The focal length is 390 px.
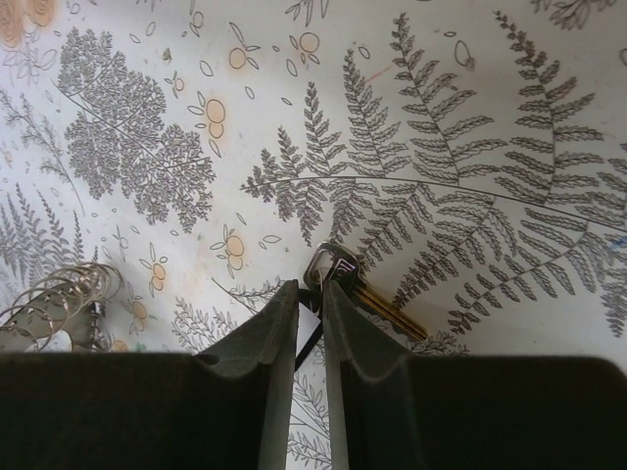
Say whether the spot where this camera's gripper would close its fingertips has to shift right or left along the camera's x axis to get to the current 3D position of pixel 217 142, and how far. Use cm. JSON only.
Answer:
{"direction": "left", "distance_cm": 4.1}

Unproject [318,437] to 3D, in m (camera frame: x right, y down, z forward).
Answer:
(0.002, 0.092, 0.178)

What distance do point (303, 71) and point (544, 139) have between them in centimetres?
8.3

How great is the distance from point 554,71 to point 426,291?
0.076 meters

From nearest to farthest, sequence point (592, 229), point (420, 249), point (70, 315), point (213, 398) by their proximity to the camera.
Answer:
1. point (213, 398)
2. point (592, 229)
3. point (420, 249)
4. point (70, 315)

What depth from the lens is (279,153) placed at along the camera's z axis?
0.505 ft

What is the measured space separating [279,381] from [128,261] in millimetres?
177

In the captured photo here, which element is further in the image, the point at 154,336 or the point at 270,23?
the point at 154,336

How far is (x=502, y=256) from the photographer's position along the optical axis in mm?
120

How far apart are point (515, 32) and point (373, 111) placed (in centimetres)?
4.6

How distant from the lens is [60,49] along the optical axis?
0.212 meters

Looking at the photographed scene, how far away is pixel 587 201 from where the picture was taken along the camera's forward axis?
0.347 ft

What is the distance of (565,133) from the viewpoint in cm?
10.5

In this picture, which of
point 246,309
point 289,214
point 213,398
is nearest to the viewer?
point 213,398

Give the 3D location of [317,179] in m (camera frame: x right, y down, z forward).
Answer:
(0.002, -0.023, 0.148)

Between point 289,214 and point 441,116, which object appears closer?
point 441,116

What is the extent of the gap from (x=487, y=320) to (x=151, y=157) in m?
0.169

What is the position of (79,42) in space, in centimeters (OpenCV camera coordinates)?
(-12.4, -10.5, 20.2)

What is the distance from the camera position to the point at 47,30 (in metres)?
0.214

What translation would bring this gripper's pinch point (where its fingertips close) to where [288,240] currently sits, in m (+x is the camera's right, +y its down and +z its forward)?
(-0.009, -0.019, 0.012)

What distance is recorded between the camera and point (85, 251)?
24.6 cm

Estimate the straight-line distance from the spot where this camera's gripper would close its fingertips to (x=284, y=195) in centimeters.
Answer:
3.9

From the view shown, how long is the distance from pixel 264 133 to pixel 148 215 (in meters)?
0.089

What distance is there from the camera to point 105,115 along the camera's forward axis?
0.671ft

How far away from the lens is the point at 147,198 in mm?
202

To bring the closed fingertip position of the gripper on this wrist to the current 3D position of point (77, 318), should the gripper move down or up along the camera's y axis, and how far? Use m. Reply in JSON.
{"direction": "down", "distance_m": 0.030}

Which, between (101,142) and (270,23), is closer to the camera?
(270,23)
